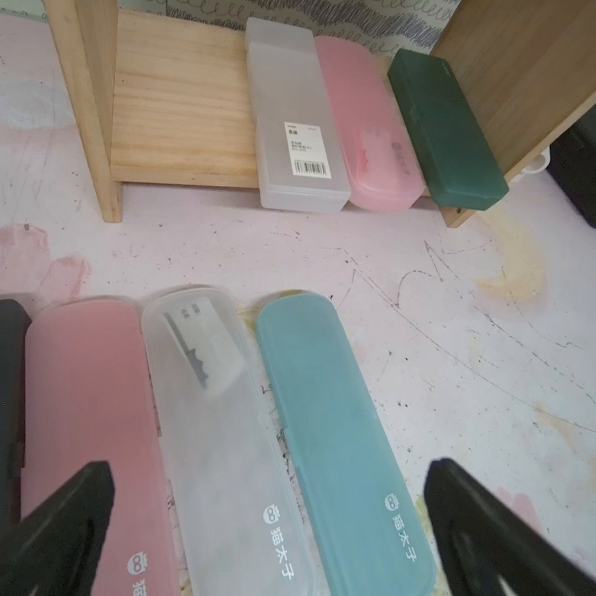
- Is my hand nearer to the blue case at (366, 526) or to the pink case at (386, 181)?
- the blue case
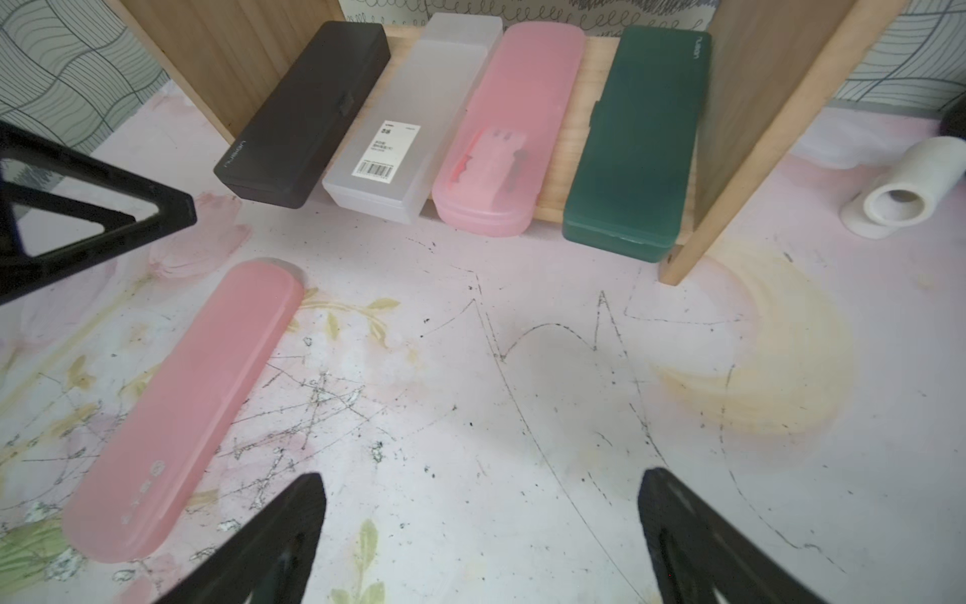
- Is my hand nearer to the labelled frosted case at (377, 181) or to the pink case at (129, 500)?
- the labelled frosted case
